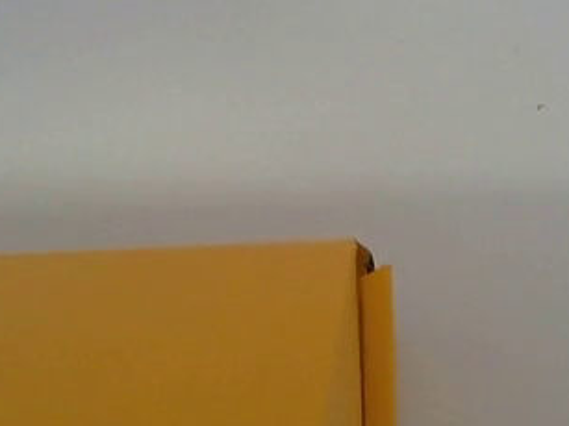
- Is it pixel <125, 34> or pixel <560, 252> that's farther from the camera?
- Pixel <125, 34>.
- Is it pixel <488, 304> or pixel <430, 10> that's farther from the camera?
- Pixel <430, 10>.
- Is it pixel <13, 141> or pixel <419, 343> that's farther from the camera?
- Pixel <13, 141>.
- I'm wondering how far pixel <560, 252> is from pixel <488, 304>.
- 2.3 cm.
